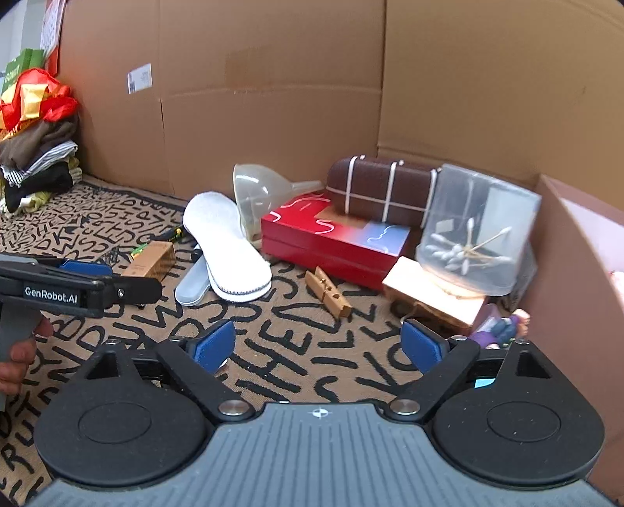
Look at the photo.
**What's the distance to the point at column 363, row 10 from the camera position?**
22.5 cm.

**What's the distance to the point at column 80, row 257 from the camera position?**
30.4 cm.

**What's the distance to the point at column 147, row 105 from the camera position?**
38.9 cm.

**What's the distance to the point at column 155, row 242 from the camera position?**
29.7 cm.

